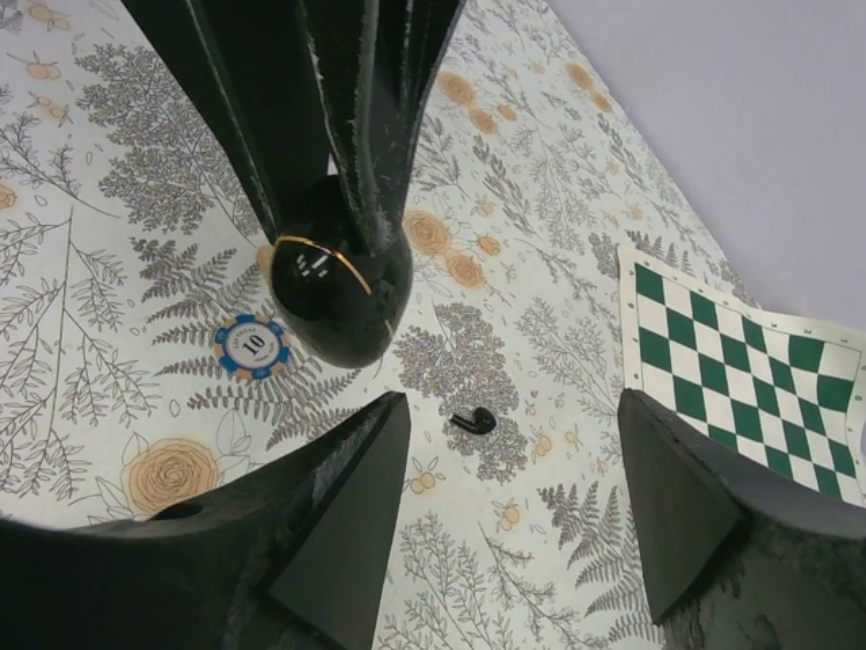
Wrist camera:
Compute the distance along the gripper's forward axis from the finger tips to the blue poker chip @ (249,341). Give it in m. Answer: About 0.126 m along the axis.
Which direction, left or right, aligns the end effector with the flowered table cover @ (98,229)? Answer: That's left.
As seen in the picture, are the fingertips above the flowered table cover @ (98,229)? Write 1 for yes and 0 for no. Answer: 0.
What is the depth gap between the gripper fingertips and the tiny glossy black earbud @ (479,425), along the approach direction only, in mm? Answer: About 118 mm, forward only.
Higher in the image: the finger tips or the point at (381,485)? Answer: The finger tips are higher in the image.
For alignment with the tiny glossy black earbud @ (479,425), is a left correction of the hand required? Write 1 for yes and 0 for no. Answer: 1
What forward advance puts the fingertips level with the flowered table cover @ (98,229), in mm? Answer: Still 163 mm.
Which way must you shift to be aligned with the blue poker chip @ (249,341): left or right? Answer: The blue poker chip @ (249,341)? left.
